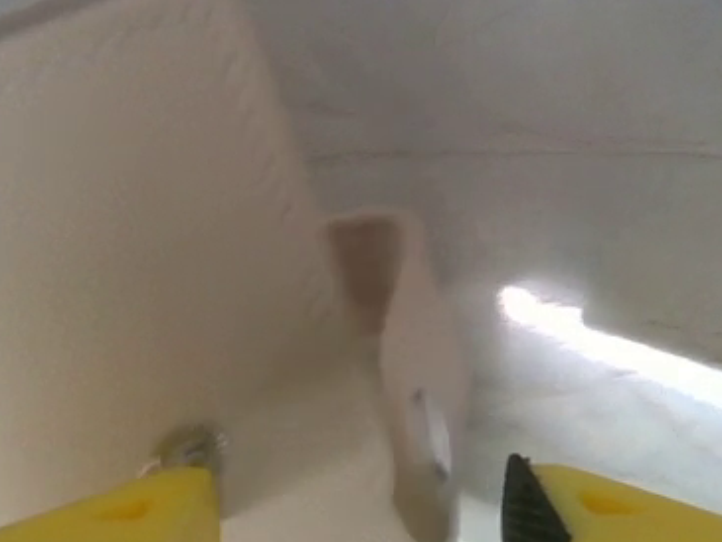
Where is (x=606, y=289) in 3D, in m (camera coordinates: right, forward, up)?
(0.035, 0.110, -0.003)

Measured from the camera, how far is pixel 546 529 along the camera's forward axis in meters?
0.078

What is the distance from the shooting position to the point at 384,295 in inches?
4.79

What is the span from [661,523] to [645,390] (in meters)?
0.041

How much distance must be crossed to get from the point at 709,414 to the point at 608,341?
0.056ft

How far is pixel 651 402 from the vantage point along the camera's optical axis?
11.4 centimetres

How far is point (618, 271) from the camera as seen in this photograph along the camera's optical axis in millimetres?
108

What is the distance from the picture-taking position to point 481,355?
12.3 cm

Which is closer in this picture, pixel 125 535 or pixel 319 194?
pixel 125 535

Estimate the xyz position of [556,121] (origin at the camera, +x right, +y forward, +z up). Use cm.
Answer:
(2.6, 10.3, 2.0)

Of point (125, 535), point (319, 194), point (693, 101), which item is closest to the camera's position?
point (125, 535)

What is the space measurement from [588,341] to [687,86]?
3.9 centimetres

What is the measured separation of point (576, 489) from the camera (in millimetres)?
83

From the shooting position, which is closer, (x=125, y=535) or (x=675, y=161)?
(x=125, y=535)

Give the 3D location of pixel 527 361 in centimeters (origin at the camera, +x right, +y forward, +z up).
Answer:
(2.5, 12.0, -1.4)

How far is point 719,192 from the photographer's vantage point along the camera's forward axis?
0.323 feet

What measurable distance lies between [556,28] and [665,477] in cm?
6.8

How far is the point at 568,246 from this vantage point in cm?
11.0

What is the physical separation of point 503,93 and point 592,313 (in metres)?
0.034

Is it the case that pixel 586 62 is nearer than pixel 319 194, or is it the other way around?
pixel 586 62

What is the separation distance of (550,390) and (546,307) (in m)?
0.014

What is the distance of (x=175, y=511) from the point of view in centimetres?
7.9

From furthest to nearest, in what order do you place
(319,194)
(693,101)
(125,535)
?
(319,194) → (693,101) → (125,535)
